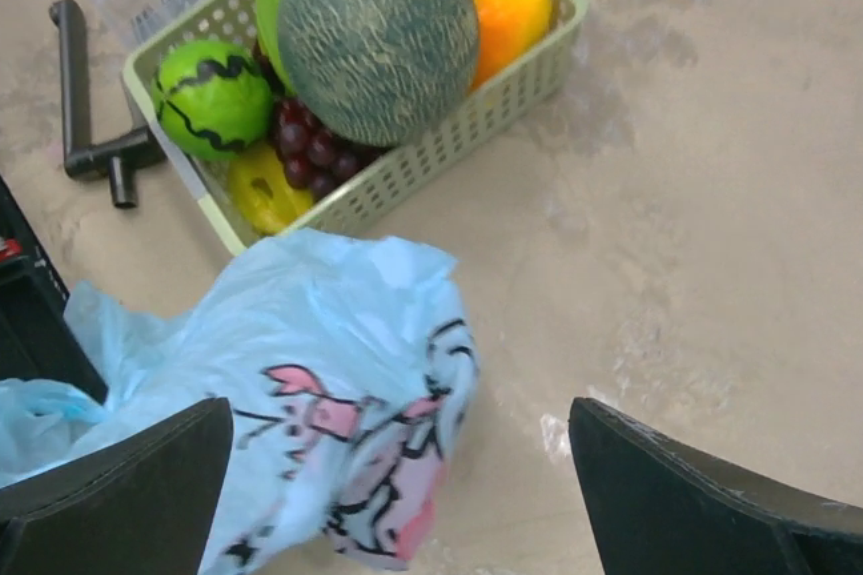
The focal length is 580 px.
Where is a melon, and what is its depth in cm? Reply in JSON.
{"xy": [377, 41], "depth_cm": 29.1}
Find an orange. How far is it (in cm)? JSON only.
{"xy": [514, 32], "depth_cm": 37.3}
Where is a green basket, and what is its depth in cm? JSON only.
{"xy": [220, 19], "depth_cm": 45.6}
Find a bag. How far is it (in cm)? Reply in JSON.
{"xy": [322, 337], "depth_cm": 27.4}
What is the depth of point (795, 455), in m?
0.374
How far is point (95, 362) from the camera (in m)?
0.313
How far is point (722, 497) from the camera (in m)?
0.080
